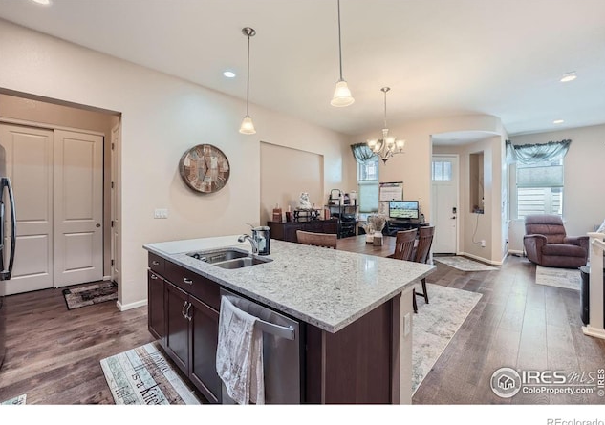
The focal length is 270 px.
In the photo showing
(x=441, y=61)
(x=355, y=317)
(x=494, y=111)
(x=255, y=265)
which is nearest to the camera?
(x=355, y=317)

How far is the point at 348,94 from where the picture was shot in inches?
77.0

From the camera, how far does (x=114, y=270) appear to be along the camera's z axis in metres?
3.86

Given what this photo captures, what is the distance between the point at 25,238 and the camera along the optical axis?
140 inches

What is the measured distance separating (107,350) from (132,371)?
492 millimetres

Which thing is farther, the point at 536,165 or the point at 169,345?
the point at 536,165

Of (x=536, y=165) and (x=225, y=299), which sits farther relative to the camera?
(x=536, y=165)

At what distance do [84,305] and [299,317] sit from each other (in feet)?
11.3

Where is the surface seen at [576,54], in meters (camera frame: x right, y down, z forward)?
(3.01, -1.73, 2.92)

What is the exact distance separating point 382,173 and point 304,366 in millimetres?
5387

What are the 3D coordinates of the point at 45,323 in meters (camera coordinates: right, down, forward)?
(-2.64, 1.14, 2.72)

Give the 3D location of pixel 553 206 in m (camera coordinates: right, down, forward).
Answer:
(5.63, -0.13, 5.96)

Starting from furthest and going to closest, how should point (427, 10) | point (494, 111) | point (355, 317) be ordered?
point (494, 111), point (427, 10), point (355, 317)

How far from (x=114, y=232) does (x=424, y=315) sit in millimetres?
4091

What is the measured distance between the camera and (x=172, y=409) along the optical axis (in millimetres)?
1020

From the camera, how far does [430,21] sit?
239 centimetres

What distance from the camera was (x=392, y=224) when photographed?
18.0 ft

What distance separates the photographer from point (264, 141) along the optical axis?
15.1 ft

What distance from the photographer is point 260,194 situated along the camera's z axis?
15.3ft

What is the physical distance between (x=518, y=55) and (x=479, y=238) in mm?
3952

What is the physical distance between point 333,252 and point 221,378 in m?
1.17

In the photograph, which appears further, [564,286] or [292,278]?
[564,286]

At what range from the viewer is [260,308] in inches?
46.8
